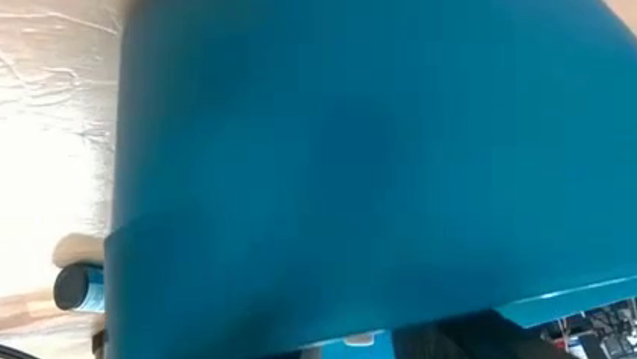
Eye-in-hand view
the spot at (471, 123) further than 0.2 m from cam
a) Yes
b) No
b
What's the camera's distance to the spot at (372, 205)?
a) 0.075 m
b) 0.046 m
a
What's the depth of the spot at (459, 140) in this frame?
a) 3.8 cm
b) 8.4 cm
b
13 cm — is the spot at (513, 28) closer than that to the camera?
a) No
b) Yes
b
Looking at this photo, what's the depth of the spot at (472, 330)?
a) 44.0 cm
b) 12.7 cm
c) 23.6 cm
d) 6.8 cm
d
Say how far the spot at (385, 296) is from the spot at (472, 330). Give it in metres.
0.013 m.
